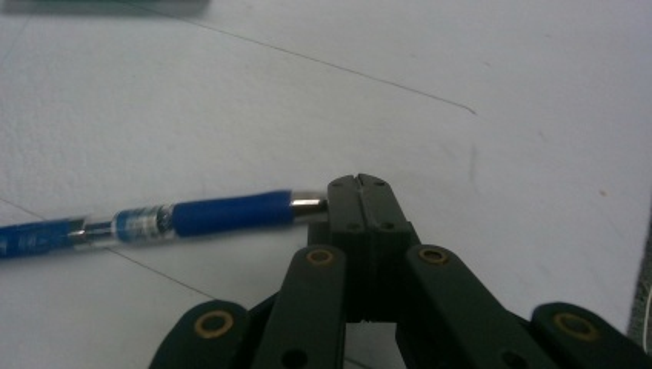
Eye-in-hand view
Operator: Do you see a blue pen anywhere? Write 1 for yes and 0 for no.
Robot: 1
Operator: depth from camera for pixel [69, 20]
(Unit: mm)
Robot: about 143mm
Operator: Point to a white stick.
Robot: I can't find the white stick in this picture.
